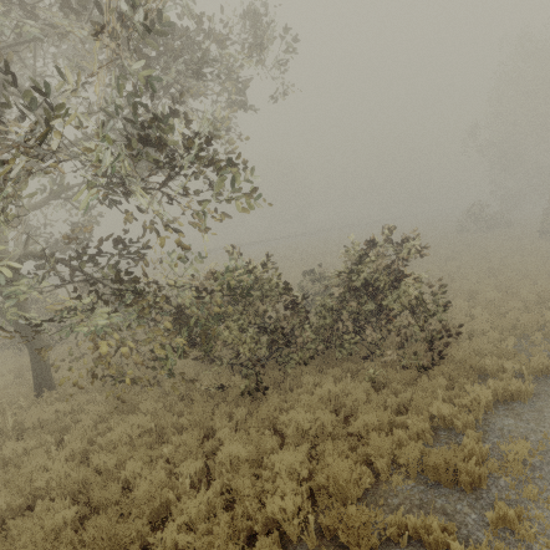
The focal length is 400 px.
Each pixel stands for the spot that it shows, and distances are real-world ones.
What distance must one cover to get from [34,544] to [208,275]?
5.30 m

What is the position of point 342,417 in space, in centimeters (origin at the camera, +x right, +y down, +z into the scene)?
(150, 311, 862)

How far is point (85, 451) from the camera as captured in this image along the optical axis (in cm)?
865

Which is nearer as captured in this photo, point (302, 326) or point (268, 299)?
point (268, 299)

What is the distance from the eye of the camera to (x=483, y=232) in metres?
35.0

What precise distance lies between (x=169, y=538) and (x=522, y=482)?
5.30 metres

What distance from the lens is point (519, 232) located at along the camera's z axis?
33.3 m

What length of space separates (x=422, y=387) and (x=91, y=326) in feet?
23.3

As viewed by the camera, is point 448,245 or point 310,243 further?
point 310,243

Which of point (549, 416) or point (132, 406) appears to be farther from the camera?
point (132, 406)

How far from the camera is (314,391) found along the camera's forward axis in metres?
9.12

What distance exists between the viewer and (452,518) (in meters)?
5.53

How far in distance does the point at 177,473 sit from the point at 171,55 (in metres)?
8.72

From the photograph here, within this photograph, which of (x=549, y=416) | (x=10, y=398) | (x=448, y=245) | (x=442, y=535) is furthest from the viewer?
(x=448, y=245)

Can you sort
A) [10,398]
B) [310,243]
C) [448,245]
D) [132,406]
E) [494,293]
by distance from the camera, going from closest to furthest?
[132,406], [10,398], [494,293], [448,245], [310,243]

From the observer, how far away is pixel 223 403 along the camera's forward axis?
9138mm

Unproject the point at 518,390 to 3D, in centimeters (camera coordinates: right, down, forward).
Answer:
(521, 246, 825)

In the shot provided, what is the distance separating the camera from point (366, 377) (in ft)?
31.4

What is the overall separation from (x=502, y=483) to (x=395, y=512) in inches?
78.8
